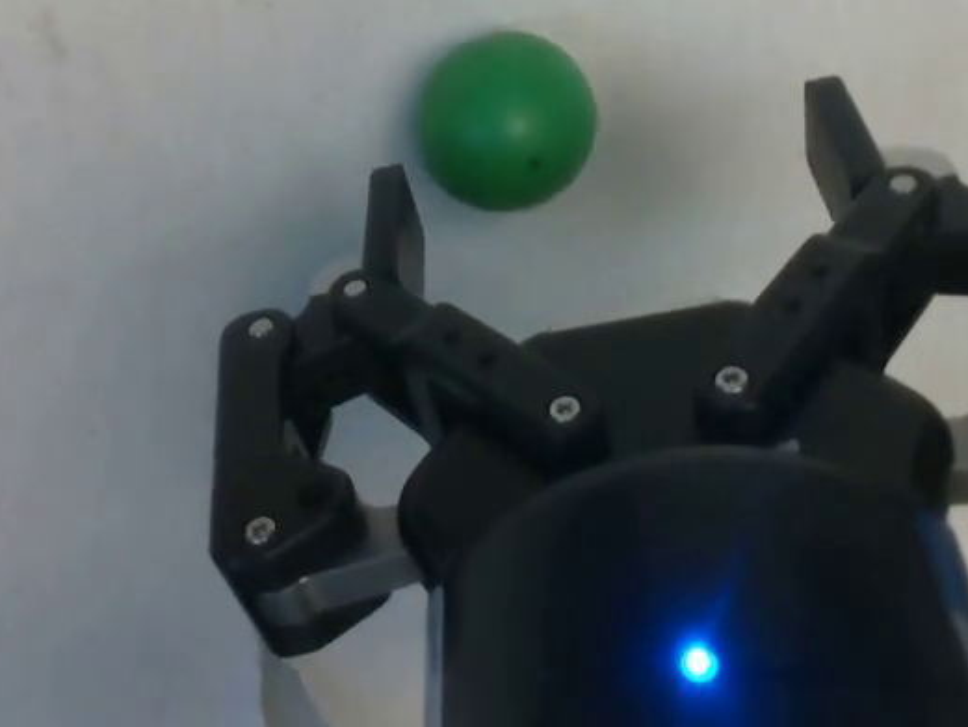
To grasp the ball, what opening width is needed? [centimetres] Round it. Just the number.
4
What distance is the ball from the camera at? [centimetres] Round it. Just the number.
26
